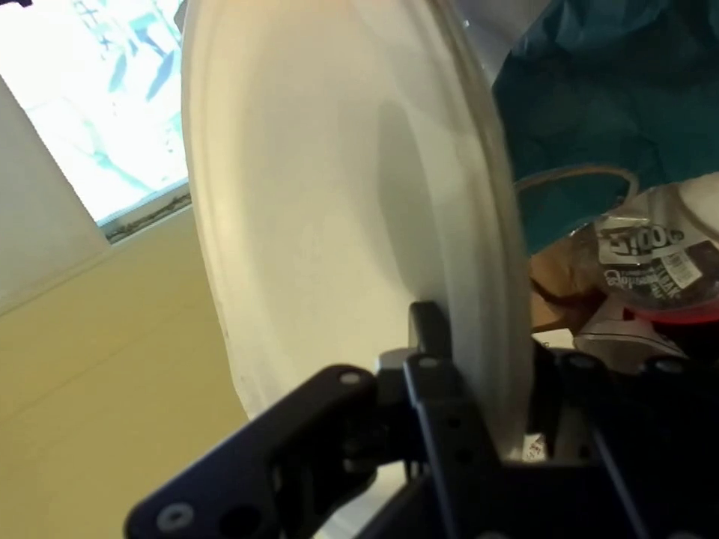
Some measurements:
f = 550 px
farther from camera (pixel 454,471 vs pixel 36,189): pixel 36,189
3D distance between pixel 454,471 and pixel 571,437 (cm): 2.5
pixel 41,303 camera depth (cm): 89.7
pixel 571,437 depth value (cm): 9.6
